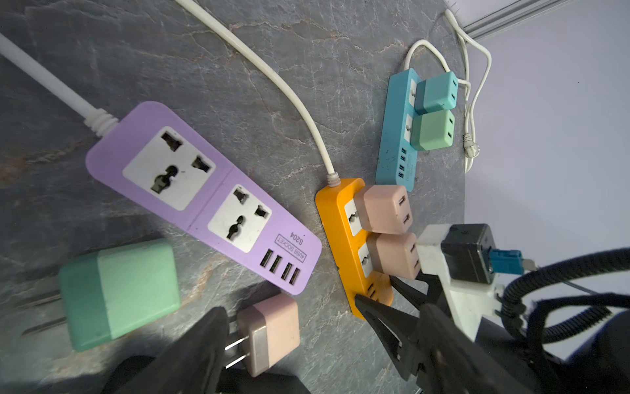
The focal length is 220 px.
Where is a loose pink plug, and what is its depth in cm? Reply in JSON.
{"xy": [273, 334], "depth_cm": 17.3}
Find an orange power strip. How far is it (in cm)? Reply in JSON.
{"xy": [335, 219], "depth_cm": 21.9}
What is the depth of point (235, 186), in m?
0.150
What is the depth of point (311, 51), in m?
0.230
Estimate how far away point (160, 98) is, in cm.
14.7
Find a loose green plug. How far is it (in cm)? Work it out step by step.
Pixel: (118, 293)
Edges: (83, 255), (115, 338)
Size in the image = √((115 − 83)² + (338 − 255)²) = 89 px
Real size ≈ 4.3 cm
Distance from the camera = focal length × real size ÷ size in the image = 220 × 4.3 ÷ 89 = 10.6 cm
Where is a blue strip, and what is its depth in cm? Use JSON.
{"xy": [397, 137], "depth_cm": 29.2}
